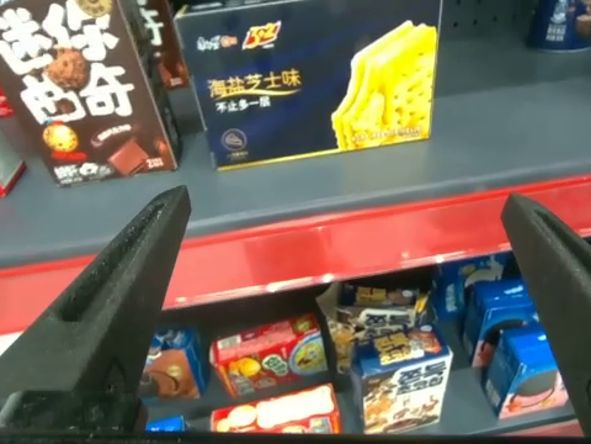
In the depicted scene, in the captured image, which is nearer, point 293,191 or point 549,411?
point 293,191

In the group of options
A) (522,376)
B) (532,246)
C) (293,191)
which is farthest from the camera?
(522,376)

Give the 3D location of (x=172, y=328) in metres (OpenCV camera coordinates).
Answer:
(-0.186, 0.162, 0.620)

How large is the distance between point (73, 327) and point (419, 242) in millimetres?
212

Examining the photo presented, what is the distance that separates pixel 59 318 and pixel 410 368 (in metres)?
0.495

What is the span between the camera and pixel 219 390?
646 mm

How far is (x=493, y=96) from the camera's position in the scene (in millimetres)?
346

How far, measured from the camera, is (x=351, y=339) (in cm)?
54.5

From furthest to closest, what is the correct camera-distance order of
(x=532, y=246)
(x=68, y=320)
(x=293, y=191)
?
(x=293, y=191) → (x=532, y=246) → (x=68, y=320)

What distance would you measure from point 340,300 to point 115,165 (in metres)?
0.356

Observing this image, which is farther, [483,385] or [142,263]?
[483,385]

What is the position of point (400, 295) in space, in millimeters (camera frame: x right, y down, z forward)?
(145, 100, 547)

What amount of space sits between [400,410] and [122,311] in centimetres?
55.8

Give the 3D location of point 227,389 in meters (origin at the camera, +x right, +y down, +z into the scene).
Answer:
(-0.107, 0.264, 0.638)

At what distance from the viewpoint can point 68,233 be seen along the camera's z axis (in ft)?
0.856

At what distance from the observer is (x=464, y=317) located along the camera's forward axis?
2.050 feet

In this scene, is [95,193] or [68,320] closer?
[68,320]

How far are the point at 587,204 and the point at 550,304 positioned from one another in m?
0.208

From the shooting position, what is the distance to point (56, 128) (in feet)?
0.886

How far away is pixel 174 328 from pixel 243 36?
1.627ft

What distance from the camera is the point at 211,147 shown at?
0.274 m

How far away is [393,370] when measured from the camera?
499 millimetres

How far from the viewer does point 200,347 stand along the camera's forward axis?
619 millimetres
